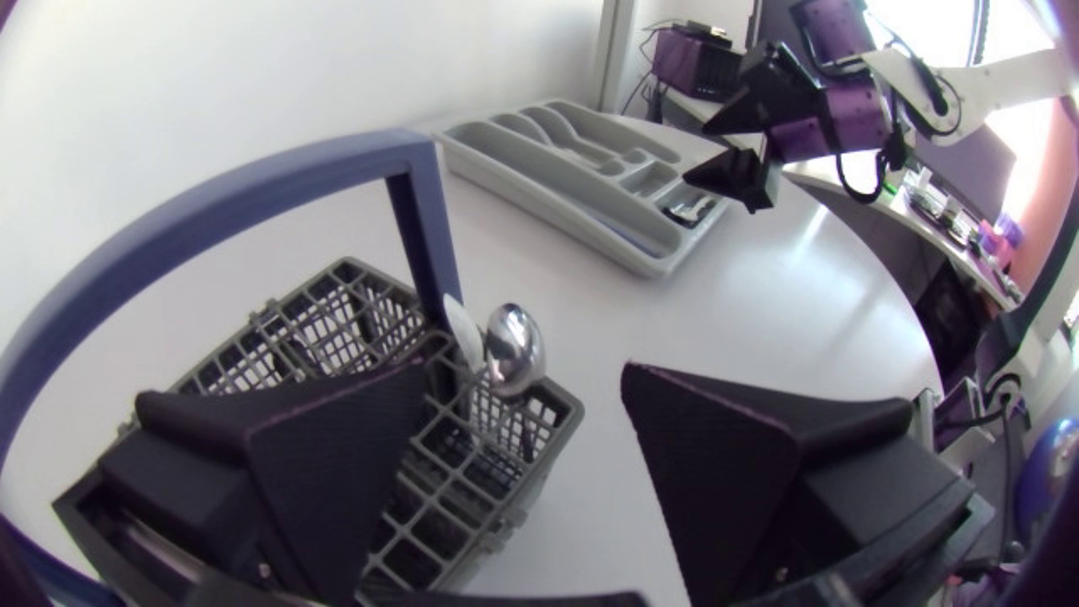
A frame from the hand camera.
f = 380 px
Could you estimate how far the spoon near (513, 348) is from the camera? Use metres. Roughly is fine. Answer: 0.13
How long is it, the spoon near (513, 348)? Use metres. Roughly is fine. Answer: 0.03
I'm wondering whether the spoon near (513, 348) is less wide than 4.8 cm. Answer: yes
